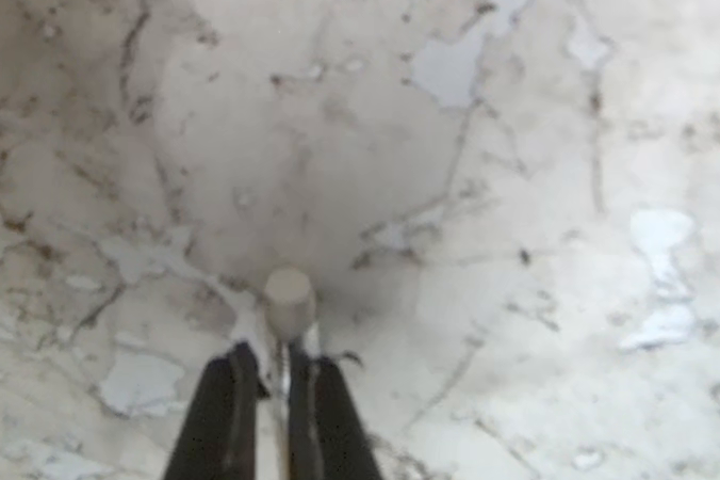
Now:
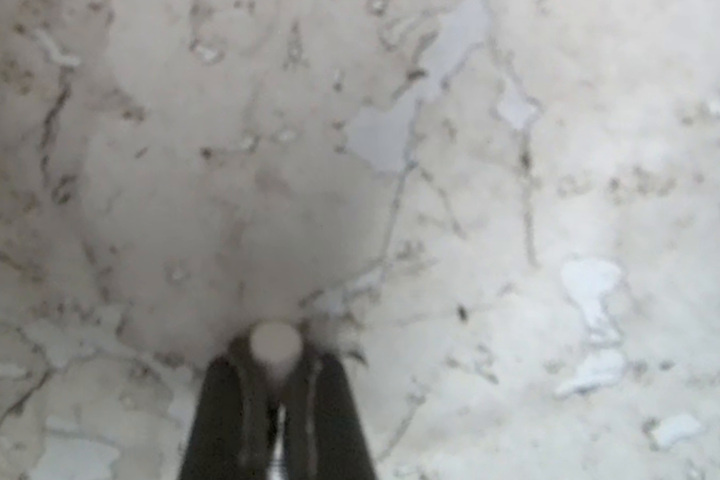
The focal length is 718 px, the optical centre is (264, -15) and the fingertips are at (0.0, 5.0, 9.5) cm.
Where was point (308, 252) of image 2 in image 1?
[372, 185]
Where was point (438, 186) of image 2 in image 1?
[504, 123]
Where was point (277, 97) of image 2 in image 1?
[346, 26]
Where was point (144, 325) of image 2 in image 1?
[211, 248]
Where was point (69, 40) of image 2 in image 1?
out of view
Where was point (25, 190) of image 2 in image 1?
[104, 108]
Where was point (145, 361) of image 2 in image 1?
[210, 283]
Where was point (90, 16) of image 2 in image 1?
out of view
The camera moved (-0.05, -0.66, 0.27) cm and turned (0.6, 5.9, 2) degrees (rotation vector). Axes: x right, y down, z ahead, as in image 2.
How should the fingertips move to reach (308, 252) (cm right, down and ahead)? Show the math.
Same point in image 1: (372, 185)
Lens distortion: small
With the camera's turn undone = (372, 185) rotated by (-0.6, -5.9, -2) degrees = (304, 188)
Disparity in y = 188 - 252 = -64 px
Pixels from centre = 188 - (-15) = 203 px
Depth = (focal length * move down - pixels from centre * move ahead) / disparity = (718 * (-0.66) - 203 * 0.27) / (-64) = (-473.88 - 54.81) / (-64) = -528.69 / (-64) = 8.3 cm
Right of the camera ≈ 0.5 cm
Down from the camera ≈ 2.9 cm
Offset = (right, down, depth) - fingertips = (0.5, 2.9, 8.3) - (0.0, 5.0, 9.5) = (0.5, -2.1, -1.2) cm
Is that point where the fingertips would close? no
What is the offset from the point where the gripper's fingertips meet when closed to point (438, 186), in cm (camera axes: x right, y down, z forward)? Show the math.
Same point in image 1: (504, 123)
Lens distortion: small
With the camera's turn undone = (504, 123) rotated by (-0.6, -5.9, -2) degrees = (429, 120)
Disparity in y = 120 - 186 = -66 px
Pixels from centre = 120 - (-15) = 135 px
Depth = (focal length * move down - pixels from centre * move ahead) / disparity = (718 * (-0.66) - 135 * 0.27) / (-66) = (-473.88 - 36.45) / (-66) = -510.33 / (-66) = 7.7 cm
Right of the camera ≈ 1.9 cm
Down from the camera ≈ 2.0 cm
Offset = (right, down, depth) - fingertips = (1.9, 2.0, 7.7) - (0.0, 5.0, 9.5) = (1.9, -3.0, -1.8) cm
Is that point where the fingertips would close? no
